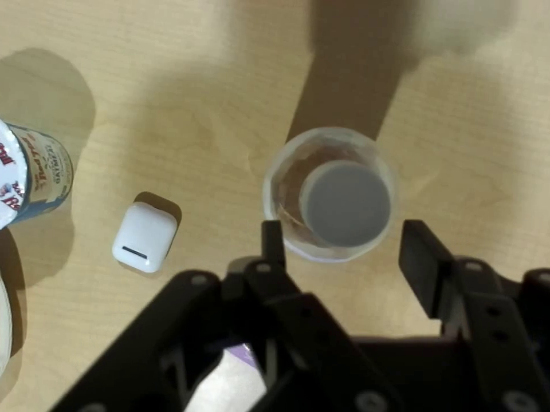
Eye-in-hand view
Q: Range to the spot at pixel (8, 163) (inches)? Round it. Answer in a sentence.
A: The distance between the lens and the spot at pixel (8, 163) is 11 in.
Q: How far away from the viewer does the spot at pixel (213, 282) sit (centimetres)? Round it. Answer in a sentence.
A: Seen from the camera, the spot at pixel (213, 282) lies at a depth of 12 cm.
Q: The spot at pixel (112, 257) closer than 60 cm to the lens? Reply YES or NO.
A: YES.
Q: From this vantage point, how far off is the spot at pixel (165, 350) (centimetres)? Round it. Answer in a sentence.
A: The spot at pixel (165, 350) is at a depth of 9 cm.
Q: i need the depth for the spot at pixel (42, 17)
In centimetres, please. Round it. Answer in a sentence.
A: Measured from the camera, the spot at pixel (42, 17) is 35 cm away.
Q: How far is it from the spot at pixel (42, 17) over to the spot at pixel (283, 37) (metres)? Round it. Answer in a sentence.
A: In the real scene, the spot at pixel (42, 17) and the spot at pixel (283, 37) are separated by 0.20 m, point to point.
